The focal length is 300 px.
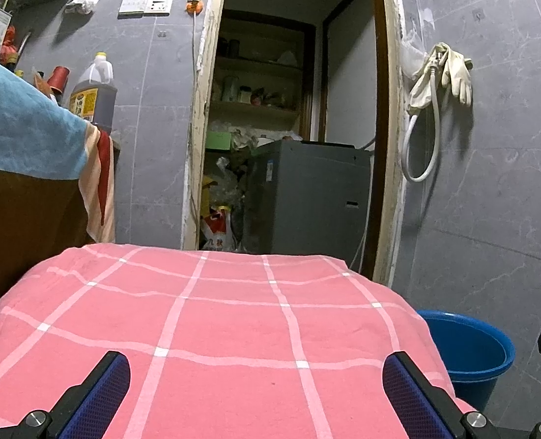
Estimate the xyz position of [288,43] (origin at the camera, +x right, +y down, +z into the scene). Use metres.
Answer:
(0.164, -1.449, 2.160)

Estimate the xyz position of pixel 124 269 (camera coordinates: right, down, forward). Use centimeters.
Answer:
(-18.7, 6.0, 35.1)

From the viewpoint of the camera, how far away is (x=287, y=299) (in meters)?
0.323

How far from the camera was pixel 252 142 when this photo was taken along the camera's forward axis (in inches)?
81.90

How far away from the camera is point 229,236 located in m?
1.842

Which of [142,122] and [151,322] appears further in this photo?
[142,122]

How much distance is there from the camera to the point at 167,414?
13.5 cm

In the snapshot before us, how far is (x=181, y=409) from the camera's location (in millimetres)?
142

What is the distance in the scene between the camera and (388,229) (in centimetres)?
107.5

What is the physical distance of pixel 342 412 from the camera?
6.14 inches

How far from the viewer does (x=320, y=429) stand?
0.139 m

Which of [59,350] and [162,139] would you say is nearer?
[59,350]

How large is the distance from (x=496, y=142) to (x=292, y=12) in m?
1.969

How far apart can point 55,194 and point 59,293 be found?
22.9cm

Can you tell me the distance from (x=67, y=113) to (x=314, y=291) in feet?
1.504

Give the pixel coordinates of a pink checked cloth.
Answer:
[232, 330]

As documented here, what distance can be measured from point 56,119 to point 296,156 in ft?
3.484

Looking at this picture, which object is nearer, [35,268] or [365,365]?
[365,365]
